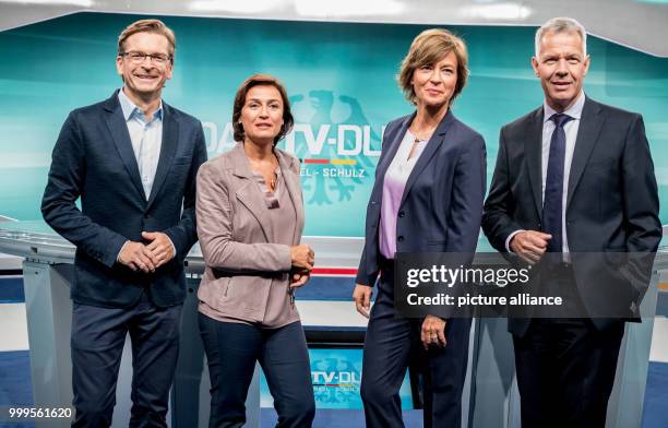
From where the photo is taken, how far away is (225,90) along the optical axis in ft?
18.8

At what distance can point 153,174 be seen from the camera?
211 cm

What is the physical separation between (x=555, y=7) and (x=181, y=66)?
330 cm

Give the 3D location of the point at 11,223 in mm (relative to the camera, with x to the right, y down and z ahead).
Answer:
(-1577, 45, 3076)

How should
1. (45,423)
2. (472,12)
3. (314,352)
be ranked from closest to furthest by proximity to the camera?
1. (45,423)
2. (314,352)
3. (472,12)

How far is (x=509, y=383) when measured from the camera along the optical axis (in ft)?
8.52

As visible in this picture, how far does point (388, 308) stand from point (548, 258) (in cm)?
54

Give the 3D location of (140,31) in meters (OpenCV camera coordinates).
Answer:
(-0.63, -0.60, 2.05)

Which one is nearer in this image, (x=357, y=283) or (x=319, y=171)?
(x=357, y=283)

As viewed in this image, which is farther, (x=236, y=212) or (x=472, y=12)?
(x=472, y=12)

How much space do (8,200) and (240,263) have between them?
487 cm

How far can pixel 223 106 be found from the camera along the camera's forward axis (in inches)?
225

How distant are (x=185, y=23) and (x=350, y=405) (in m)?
3.82

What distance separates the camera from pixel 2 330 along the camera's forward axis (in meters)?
4.95

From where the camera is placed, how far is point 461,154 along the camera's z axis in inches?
76.0

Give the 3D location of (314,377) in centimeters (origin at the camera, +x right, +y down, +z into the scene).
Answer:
(-11, 91, 352)

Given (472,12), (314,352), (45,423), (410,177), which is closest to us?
(410,177)

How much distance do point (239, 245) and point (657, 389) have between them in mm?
3219

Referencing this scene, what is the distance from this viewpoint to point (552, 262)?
203 centimetres

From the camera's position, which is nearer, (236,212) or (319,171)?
(236,212)

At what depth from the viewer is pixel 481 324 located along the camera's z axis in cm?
257

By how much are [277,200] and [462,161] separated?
59 cm

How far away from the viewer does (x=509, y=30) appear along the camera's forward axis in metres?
5.77
